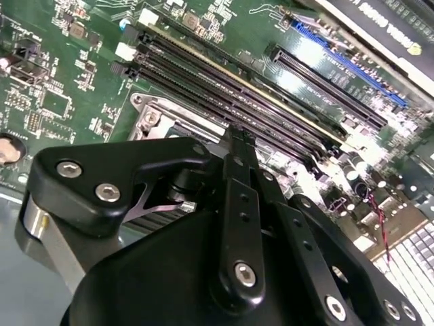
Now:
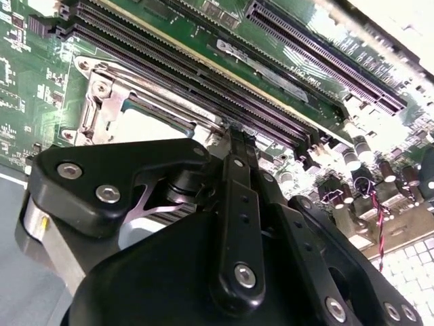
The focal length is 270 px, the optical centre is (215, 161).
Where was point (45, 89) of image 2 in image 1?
[97, 122]
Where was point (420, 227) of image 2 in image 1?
[411, 222]
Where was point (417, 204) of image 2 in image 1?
[405, 204]
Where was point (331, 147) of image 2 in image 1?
[336, 158]
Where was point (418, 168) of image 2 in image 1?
[400, 176]
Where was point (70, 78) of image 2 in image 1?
[122, 111]
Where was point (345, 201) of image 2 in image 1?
[348, 208]
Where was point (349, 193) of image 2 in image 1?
[350, 201]
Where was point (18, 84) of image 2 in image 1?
[74, 118]
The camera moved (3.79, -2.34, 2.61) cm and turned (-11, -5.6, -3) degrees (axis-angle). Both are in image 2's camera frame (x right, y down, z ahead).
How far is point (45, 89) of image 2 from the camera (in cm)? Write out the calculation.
Same point in image 1: (97, 122)
Lens distortion: small
Corrected for the turn = (97, 122) rotated by (11, 5.6, 3) degrees = (126, 64)
Parallax in x = 126 - 45 = 81 px
Pixels from centre = 126 - 215 = -89 px
Depth = (focal length * move right - pixels from centre * move ahead) / parallax = (270 * 3.79 - (-89) * 2.61) / 81 = (1023.3 - (-232.29)) / 81 = 1255.59 / 81 = 15.5 cm
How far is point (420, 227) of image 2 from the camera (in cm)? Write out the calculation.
Same point in image 1: (411, 222)
Lens distortion: small
Corrected for the turn = (411, 222) rotated by (11, 5.6, 3) degrees = (445, 183)
Parallax in y = 183 - 227 = -44 px
Pixels from centre = 183 - 161 = 22 px
Depth = (focal length * move down - pixels from centre * move ahead) / parallax = (270 * (-2.34) - 22 * 2.61) / (-44) = (-631.8 - 57.42) / (-44) = -689.22 / (-44) = 15.7 cm
